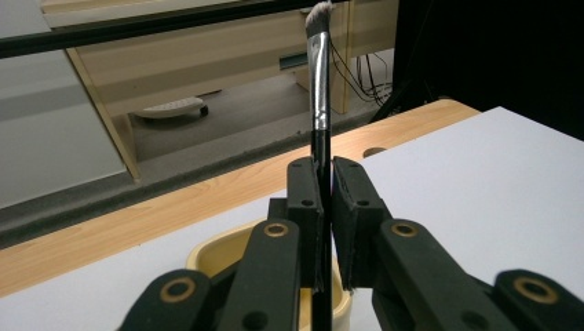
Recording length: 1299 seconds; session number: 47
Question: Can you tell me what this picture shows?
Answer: A black gripper is holding a brush upright in front of a cream-coloured container on a table.

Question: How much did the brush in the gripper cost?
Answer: Can't tell from a photo.

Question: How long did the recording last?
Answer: The recording lasted 1299 seconds.

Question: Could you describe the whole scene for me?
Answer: A dark two-fingered gripper holds a slim brush with a black handle and a silvery collar, with a pale yellow container just behind it. The table has a wooden edge and a white surface. Beyond it are wooden furniture, a grey floor and some loose cables.

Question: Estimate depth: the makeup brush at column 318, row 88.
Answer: 0.11 metres or so.

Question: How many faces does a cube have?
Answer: A cube has six faces.

